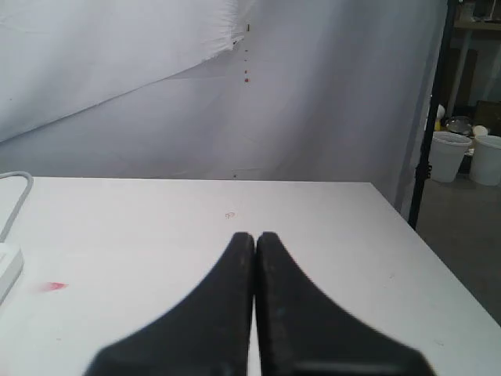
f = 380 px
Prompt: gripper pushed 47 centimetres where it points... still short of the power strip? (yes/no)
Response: no

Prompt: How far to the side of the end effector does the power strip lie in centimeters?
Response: left: 25.8 centimetres

